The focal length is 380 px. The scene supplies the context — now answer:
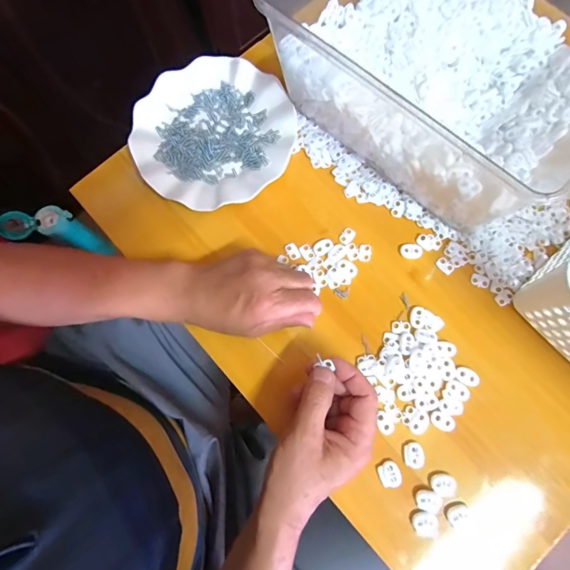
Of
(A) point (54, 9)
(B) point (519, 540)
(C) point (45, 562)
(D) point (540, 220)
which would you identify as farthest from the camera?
(A) point (54, 9)

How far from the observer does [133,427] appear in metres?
0.37

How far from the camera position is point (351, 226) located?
41.4 cm

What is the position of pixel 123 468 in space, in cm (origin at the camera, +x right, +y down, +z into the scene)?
(-13.8, 15.6, 32.0)

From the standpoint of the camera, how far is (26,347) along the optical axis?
439 millimetres

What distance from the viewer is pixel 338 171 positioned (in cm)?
42.5

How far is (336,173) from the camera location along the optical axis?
425mm

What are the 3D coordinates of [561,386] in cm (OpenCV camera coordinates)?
(27.6, 10.1, 37.4)

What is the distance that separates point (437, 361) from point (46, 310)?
373 mm

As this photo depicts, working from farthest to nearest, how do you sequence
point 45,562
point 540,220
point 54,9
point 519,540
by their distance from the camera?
1. point 54,9
2. point 540,220
3. point 519,540
4. point 45,562

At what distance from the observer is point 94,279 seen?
0.34 metres

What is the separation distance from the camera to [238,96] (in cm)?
44.4

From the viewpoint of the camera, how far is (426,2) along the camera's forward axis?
42.0 centimetres

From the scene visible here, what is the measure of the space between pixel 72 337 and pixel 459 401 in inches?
17.03

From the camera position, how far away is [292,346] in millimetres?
387

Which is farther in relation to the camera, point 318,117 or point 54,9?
point 54,9

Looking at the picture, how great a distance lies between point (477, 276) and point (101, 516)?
39.7 cm

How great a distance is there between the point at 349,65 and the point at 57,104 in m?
0.64

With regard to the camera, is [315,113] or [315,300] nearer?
[315,300]

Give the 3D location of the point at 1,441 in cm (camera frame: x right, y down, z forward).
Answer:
(-18.5, 10.2, 24.5)

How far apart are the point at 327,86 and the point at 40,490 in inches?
15.96

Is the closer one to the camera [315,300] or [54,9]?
[315,300]

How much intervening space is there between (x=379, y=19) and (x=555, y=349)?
398mm
